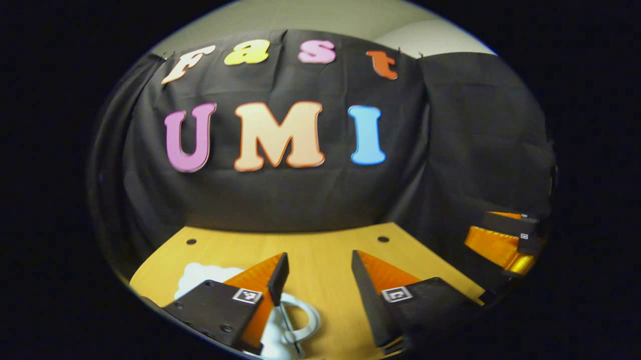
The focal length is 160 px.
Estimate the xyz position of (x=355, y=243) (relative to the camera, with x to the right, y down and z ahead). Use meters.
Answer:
(0.140, 0.274, 0.586)

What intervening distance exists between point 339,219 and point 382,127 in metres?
0.499

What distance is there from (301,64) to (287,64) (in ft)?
0.191

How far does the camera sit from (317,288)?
353 millimetres

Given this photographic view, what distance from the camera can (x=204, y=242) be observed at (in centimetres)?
49.6

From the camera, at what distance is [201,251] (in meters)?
0.430

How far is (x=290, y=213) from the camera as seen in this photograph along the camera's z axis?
0.636 m

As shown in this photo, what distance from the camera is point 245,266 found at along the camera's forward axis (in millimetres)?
415

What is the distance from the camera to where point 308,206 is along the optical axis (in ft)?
2.100

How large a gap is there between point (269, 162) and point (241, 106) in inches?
10.74

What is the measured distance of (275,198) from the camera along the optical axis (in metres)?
0.607

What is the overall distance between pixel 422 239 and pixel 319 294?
0.625 metres

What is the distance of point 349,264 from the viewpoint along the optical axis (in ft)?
1.503

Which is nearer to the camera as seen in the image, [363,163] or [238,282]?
[238,282]

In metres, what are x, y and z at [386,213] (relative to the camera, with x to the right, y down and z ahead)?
(0.331, 0.176, 0.739)

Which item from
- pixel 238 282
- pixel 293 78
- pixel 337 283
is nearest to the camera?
pixel 238 282

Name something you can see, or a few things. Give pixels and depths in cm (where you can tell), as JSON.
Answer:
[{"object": "wooden table", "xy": [326, 249], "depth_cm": 54.5}, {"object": "pale blue suitcase", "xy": [200, 273]}]

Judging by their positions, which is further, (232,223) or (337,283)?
(232,223)
